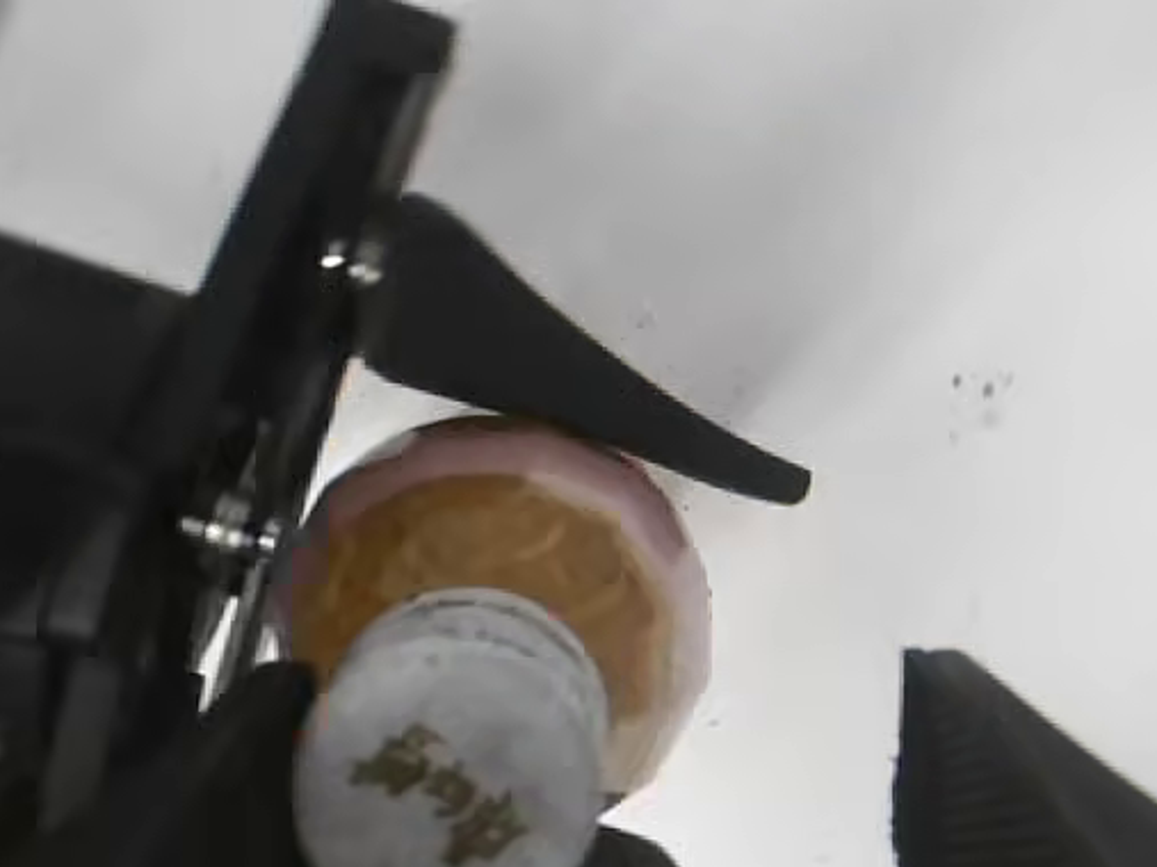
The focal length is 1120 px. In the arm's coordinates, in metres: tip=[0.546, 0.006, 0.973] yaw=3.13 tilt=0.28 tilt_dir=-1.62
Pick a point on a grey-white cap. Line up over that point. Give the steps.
Grey-white cap: pixel (450, 804)
Where the gripper would land: (615, 740)
Error right in the image: about -0.015 m
Error up in the image: about 0.004 m
Image right, in the arm's axes = (cos(yaw), sin(yaw)) = (cos(3.13), sin(3.13)) = (-1.000, 0.012)
Image up, in the arm's axes = (-sin(yaw), cos(yaw)) = (-0.012, -1.000)
Move = error right * image right + error up * image up = -0.015 * (-1.000, 0.012) + 0.004 * (-0.012, -1.000) = (0.015, -0.004) m
Target = tip + move = (0.546, 0.006) + (0.015, -0.004) = (0.561, 0.002) m
Distance to move = sqrt(0.015^2 + (-0.004)^2) = 0.016 m
Already lined up (within 0.02 m)? 0.016 < 0.02, so yes
